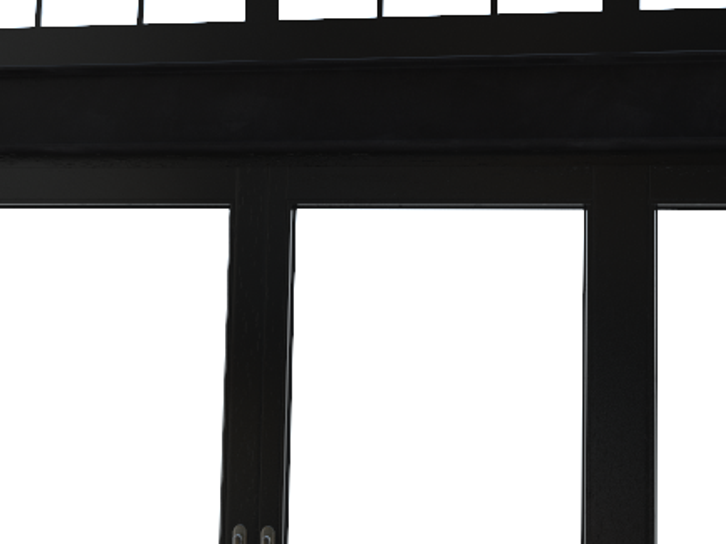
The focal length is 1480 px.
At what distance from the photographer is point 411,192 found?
4246mm

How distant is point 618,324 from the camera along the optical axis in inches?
163

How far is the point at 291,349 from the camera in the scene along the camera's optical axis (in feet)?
14.0

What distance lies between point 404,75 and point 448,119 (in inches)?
7.0

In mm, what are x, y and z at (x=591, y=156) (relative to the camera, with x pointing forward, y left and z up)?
(4214, -629, 323)

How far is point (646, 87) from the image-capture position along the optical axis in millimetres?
4165

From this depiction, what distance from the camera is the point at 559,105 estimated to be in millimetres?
4186

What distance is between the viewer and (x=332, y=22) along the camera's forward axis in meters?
4.31

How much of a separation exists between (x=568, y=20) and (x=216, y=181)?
109 centimetres

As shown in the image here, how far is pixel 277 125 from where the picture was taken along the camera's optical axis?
4269 millimetres

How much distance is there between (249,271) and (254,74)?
1.88 feet

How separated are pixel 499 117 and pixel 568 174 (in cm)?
25

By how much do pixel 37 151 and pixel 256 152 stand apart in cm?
66

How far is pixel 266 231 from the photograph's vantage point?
4.28 m

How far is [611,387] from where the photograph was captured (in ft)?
13.6

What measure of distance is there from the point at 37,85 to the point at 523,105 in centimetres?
143

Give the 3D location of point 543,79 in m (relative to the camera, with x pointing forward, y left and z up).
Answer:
(4.20, -0.50, 0.54)

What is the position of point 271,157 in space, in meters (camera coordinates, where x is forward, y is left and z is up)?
(4.31, 0.27, 0.33)
